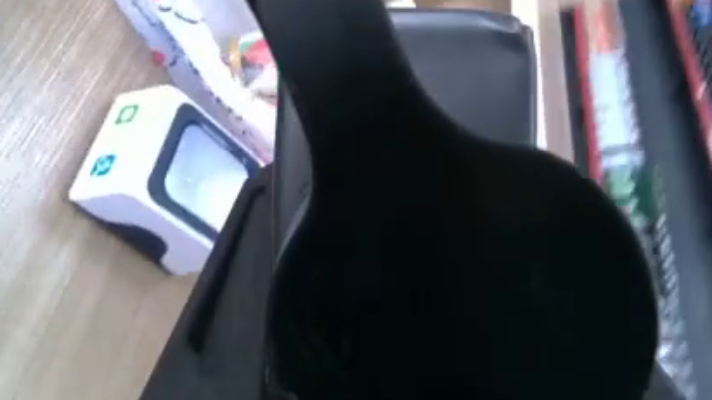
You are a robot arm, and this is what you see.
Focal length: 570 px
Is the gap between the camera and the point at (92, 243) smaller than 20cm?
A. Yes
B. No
B
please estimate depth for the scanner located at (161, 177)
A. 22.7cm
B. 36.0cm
B
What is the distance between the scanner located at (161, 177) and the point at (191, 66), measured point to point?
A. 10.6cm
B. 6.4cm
A
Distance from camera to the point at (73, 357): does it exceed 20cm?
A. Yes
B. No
A
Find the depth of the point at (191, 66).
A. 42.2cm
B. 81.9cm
A
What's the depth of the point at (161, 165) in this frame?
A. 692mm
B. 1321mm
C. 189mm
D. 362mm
D
